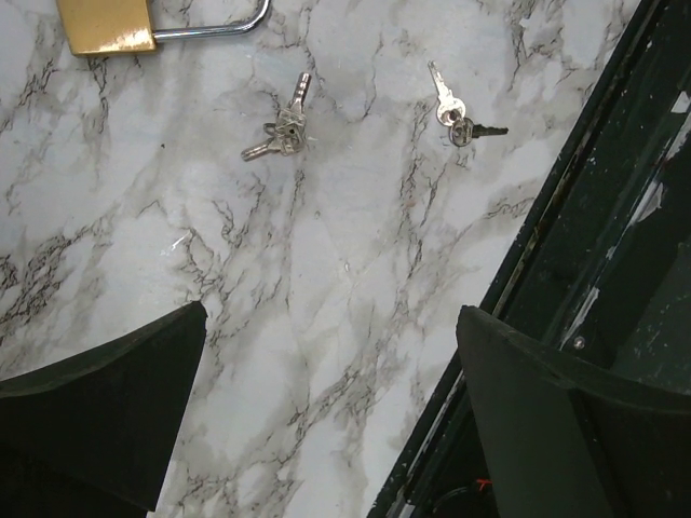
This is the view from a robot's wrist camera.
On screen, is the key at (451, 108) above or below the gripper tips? The key at (451, 108) appears above the gripper tips in the frame.
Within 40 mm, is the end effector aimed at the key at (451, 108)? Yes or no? no
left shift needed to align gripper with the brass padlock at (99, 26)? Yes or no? yes
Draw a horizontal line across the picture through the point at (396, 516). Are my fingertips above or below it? The fingertips appear above the point at (396, 516) in the picture.
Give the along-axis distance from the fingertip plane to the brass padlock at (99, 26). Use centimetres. Roughly 16.6 cm.
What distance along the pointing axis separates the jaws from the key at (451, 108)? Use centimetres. 18.9 cm from the fingertips.
